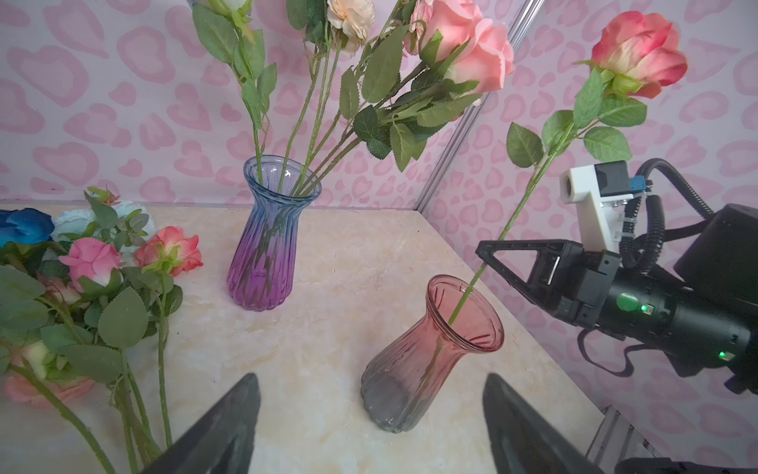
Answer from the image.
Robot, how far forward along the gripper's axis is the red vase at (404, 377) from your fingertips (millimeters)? About 167 mm, forward only.
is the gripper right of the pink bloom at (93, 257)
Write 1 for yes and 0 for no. 1
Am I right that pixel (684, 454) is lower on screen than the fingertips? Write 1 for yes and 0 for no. 1.
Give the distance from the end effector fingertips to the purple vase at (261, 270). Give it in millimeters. The fingertips are 342 mm from the purple vase at (261, 270).
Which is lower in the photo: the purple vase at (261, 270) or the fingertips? The fingertips are lower in the photo.
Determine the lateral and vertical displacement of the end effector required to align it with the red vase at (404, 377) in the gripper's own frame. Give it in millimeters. The alignment correction needed for the red vase at (404, 377) in gripper coordinates is 48 mm to the right and 218 mm down.
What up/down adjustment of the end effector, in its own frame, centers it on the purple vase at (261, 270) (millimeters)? The gripper's vertical error to the purple vase at (261, 270), expressed in its own frame, is 133 mm down.
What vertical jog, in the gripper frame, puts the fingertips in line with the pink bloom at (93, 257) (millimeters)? The TCP, moving up or down in the end effector's frame to center on the pink bloom at (93, 257), needs to go 70 mm down.
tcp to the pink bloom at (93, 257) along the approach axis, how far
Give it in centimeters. Roughly 20.6 cm.
